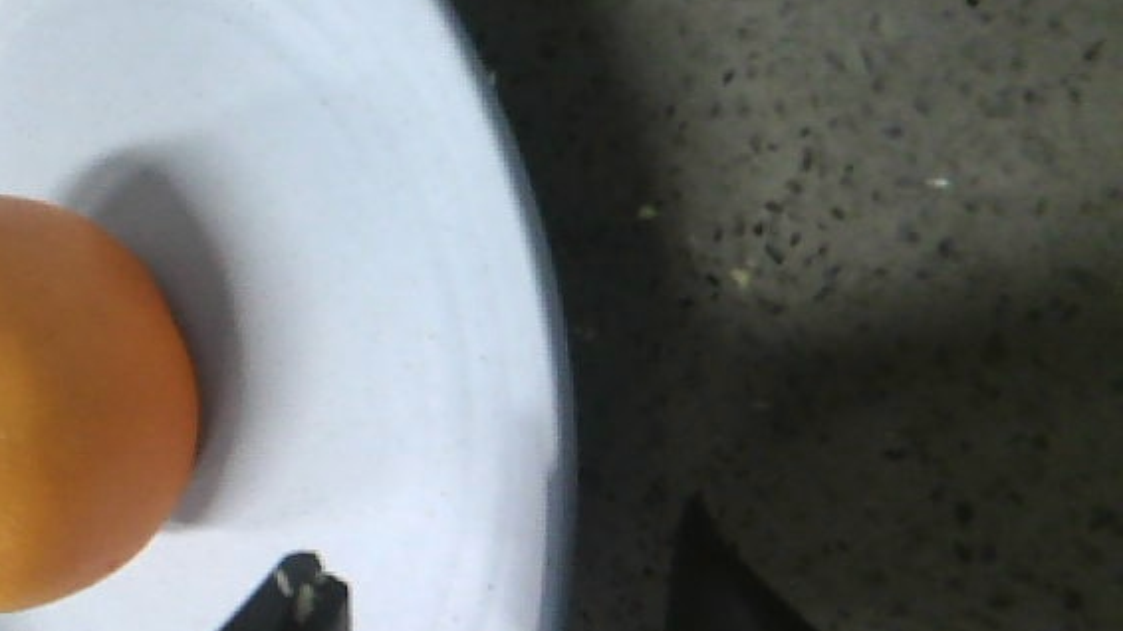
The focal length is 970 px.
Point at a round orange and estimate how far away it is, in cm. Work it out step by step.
Pixel: (26, 389)
Opposite edges: (25, 201), (25, 606)
Size in the image = 606 − 201 = 405 px
Physical size ≈ 7.0 cm
Distance = focal length × physical size ÷ size in the image = 970 × 7.0 ÷ 405 = 16.8 cm
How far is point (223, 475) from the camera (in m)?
0.199
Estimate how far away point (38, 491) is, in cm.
15.5
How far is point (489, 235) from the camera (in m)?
0.136
